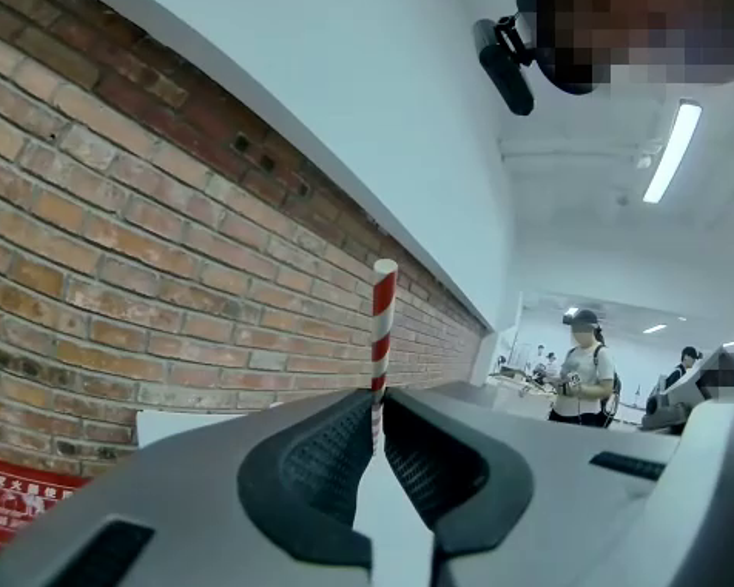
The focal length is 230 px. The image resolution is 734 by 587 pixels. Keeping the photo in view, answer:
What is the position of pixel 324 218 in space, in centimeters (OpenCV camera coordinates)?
(-13.2, -23.1, 68.7)

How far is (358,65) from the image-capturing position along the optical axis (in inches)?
18.19

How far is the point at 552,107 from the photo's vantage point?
1.337m

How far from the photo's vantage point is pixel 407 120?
0.667m

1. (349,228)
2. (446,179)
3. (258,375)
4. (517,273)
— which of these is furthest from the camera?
(517,273)

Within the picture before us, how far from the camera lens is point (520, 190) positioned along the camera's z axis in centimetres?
256.1

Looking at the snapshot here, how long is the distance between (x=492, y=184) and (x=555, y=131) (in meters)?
1.039

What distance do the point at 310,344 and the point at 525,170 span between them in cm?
297.3

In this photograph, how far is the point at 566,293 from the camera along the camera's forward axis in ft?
8.591

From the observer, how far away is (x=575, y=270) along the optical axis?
2585mm

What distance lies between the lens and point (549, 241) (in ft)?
9.336

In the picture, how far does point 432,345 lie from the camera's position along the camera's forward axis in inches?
63.01

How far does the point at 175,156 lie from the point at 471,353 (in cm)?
305.0

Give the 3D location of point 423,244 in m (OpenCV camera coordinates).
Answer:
(0.224, -0.196, 0.896)

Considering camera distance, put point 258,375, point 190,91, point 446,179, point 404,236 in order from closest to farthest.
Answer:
1. point 190,91
2. point 258,375
3. point 404,236
4. point 446,179

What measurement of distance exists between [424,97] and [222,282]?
0.953 m

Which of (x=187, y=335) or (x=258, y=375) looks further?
(x=258, y=375)

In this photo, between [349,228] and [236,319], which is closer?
[236,319]

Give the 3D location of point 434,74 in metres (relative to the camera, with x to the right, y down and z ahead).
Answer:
(0.281, -0.940, 0.735)

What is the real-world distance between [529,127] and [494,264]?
4.759 feet

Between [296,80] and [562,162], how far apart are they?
7.750ft

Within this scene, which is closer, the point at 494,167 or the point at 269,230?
the point at 269,230

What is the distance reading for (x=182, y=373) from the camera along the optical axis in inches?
18.12
